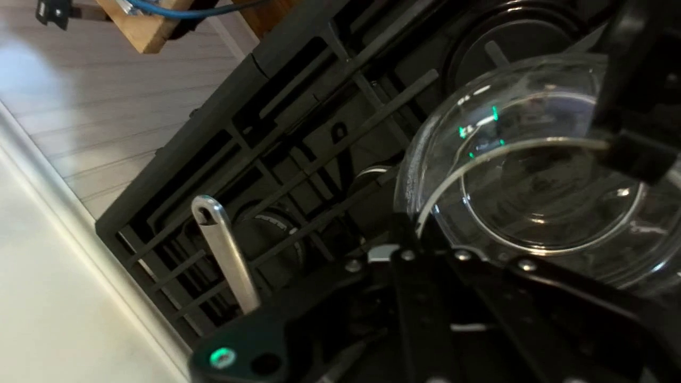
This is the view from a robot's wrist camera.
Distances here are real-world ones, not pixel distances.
Please determine how far apart the point at (202, 204) and the point at (82, 203) are.
Answer: 46.9 cm.
How much distance separates the camera from the point at (82, 203)?
Answer: 66.7 cm.
From where this photo was taken, how far away is the point at (366, 314)?
Answer: 12.4 cm.
Depth of the point at (184, 222) from the viewer?
Answer: 53.7 cm.
how far between the point at (257, 223) and the point at (184, 222)
Answer: 11.2 cm.
